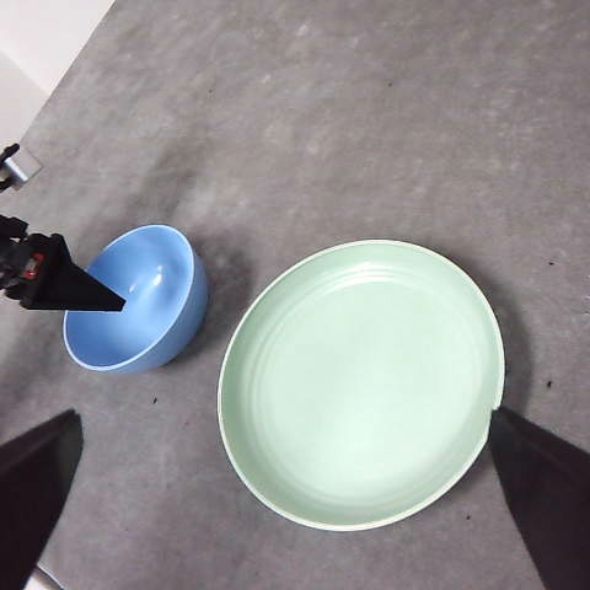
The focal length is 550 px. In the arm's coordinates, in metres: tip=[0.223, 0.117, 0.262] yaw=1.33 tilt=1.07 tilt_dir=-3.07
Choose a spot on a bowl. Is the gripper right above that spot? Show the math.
Bowl: at (146, 314)
Where the gripper would land: (509, 580)
Offset right in the image ≈ -0.263 m
Offset up in the image ≈ 0.232 m
Image right, in the arm's axes = (cos(yaw), sin(yaw)) = (cos(1.33), sin(1.33)) = (0.238, 0.971)
Image up, in the arm's axes = (-sin(yaw), cos(yaw)) = (-0.971, 0.238)
Move = offset right · image right + offset up · image up = -0.263 · (0.238, 0.971) + 0.232 · (-0.971, 0.238) = (-0.288, -0.200) m
Goal = tip + move = (0.223, 0.117) + (-0.288, -0.200) = (-0.065, -0.083) m
Length of the move = √((-0.288)² + (-0.200)²) = 0.351 m
Lined up (within 0.02 m)? 0.351 ≥ 0.02, so no
